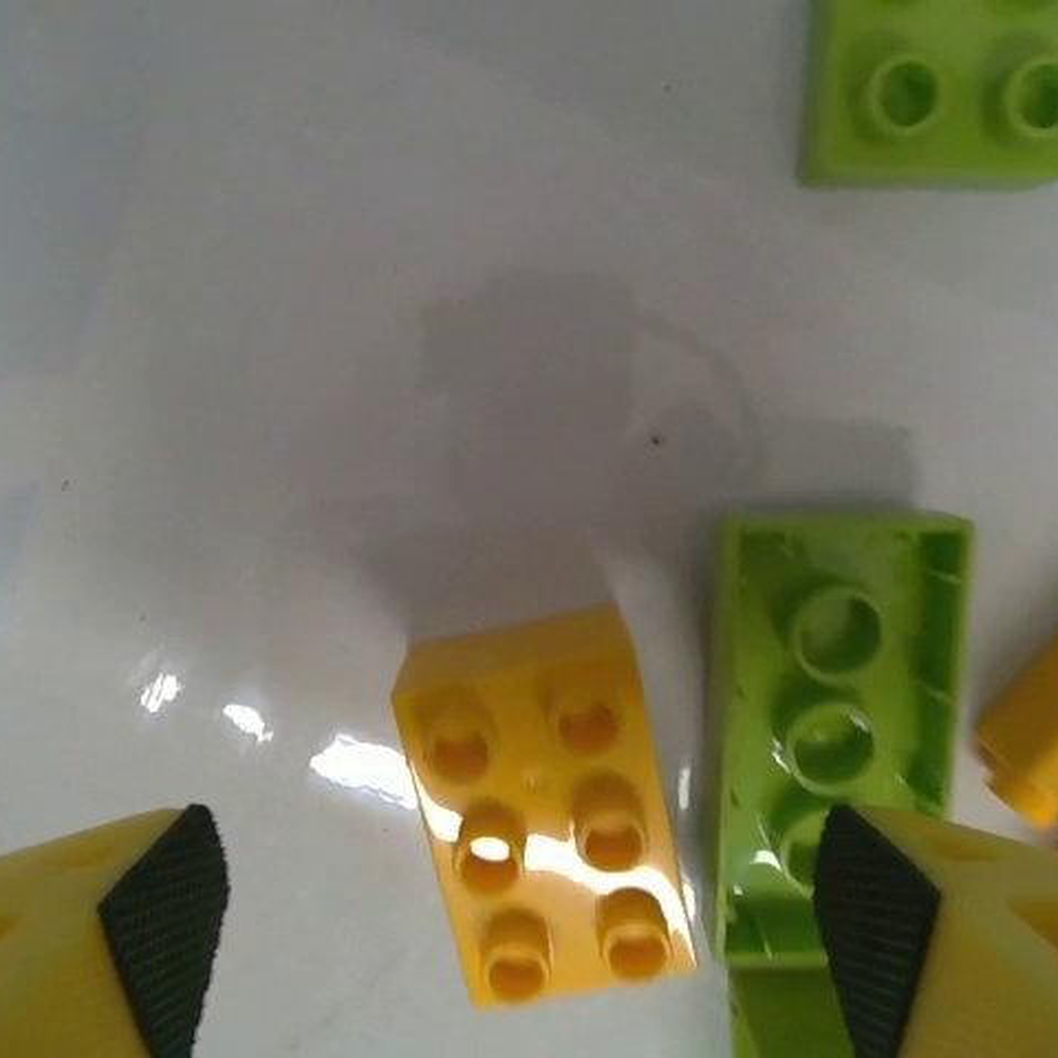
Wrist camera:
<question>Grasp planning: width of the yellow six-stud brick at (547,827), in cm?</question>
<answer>Around 3.1 centimetres.</answer>
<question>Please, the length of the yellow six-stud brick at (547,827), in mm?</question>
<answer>Around 50 millimetres.</answer>
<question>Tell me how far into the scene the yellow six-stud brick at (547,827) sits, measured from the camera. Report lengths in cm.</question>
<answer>Around 11.3 centimetres.</answer>
